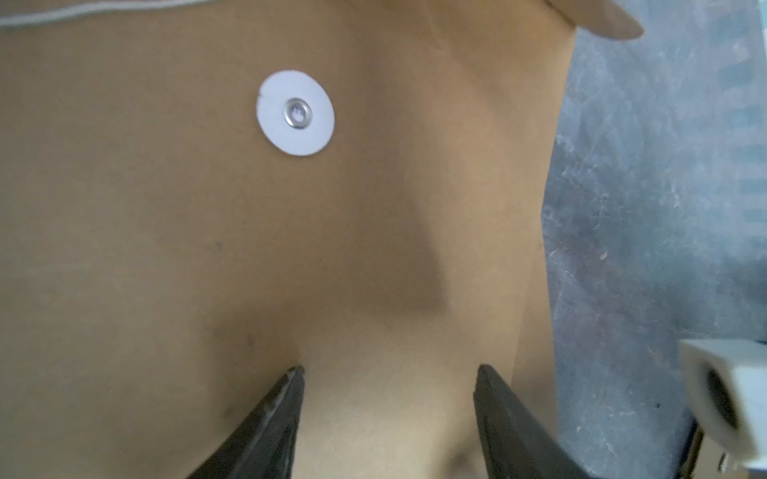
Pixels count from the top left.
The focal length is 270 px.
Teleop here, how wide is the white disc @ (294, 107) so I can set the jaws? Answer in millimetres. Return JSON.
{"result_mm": 24}
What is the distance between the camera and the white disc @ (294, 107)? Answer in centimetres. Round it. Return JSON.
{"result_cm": 9}
